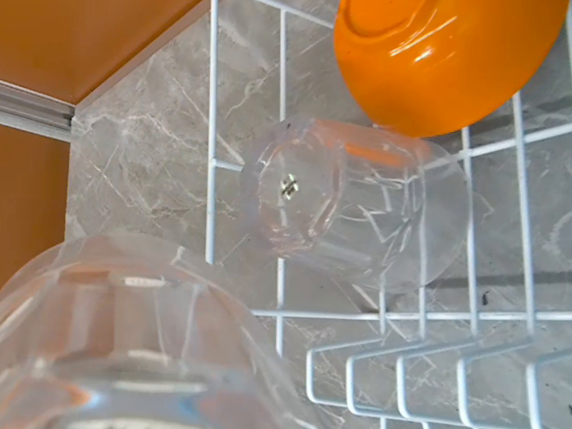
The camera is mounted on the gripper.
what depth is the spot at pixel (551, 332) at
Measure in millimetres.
Looking through the camera, the spot at pixel (551, 332) is about 315 mm away.
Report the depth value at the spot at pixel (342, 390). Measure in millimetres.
The estimated depth of the spot at pixel (342, 390) from the camera is 386 mm.
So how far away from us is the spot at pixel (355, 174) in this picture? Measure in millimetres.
From the lens, the spot at pixel (355, 174) is about 273 mm away.
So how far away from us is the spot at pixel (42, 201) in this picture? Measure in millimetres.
Looking through the camera, the spot at pixel (42, 201) is about 752 mm away.
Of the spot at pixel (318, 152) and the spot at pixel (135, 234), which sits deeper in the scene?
From the camera's viewpoint, the farther of the spot at pixel (318, 152) and the spot at pixel (135, 234) is the spot at pixel (135, 234).
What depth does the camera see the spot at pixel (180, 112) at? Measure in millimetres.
Measured from the camera, the spot at pixel (180, 112) is 561 mm away.
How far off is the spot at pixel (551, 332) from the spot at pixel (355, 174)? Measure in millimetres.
The distance of the spot at pixel (355, 174) from the spot at pixel (551, 332) is about 124 mm.
